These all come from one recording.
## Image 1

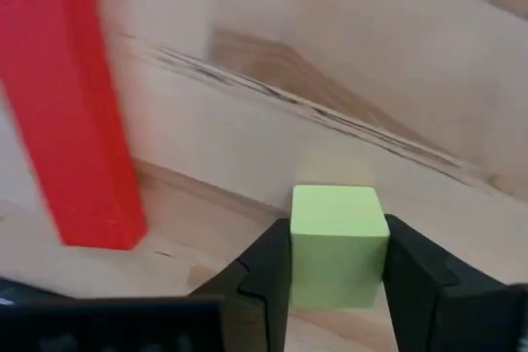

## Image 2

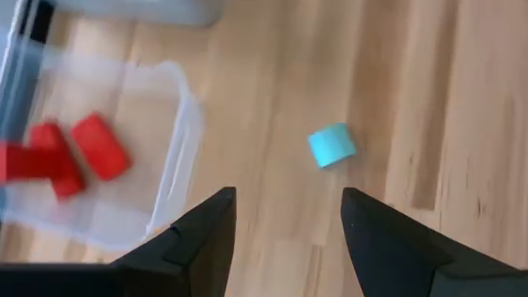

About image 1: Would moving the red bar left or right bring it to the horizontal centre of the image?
Right.
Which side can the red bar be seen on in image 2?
Left.
